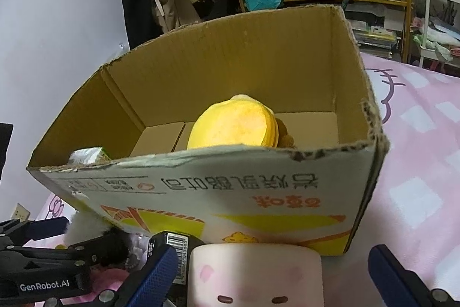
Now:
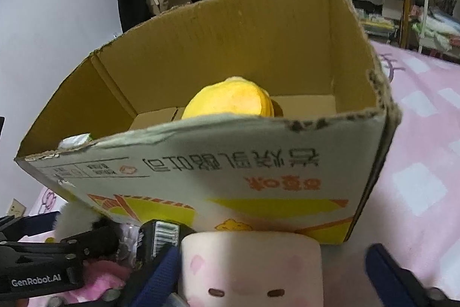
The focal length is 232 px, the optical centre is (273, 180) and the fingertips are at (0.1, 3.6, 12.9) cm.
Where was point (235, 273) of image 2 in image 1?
[242, 282]
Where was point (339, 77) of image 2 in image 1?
[340, 98]
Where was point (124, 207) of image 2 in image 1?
[136, 219]
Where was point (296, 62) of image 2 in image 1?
[299, 80]
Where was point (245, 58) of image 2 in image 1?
[250, 76]
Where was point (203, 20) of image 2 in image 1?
[210, 39]
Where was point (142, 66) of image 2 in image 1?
[151, 82]
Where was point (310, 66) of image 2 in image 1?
[313, 84]
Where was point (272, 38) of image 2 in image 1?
[276, 57]
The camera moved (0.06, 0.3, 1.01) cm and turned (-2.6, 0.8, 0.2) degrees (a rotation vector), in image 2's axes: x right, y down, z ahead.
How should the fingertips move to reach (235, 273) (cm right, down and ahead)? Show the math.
Same point in image 1: (242, 282)
Lens distortion: small
With the camera's turn undone = (242, 282) rotated by (2.6, -0.8, -0.2) degrees = (240, 270)
Disparity in x = 240 − 235 = 5 px, too small to triangulate
Estimated depth ≈ 9.3 cm
Right of the camera ≈ -1.6 cm
Down from the camera ≈ 4.0 cm
From the fingertips = (right, down, depth) − fingertips = (-1.6, 4.0, 9.3) − (0.1, 3.6, 12.9) = (-1.7, 0.4, -3.6) cm
Between the fingers? maybe
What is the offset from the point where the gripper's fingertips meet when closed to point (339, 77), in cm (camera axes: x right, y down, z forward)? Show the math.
Same point in image 1: (340, 98)
Lens distortion: too large to triangulate
Estimated depth ≈ 15.0 cm
Right of the camera ≈ 4.8 cm
Down from the camera ≈ -7.3 cm
From the fingertips = (right, down, depth) − fingertips = (4.8, -7.3, 15.0) − (0.1, 3.6, 12.9) = (4.7, -10.9, 2.1) cm
Between the fingers? no
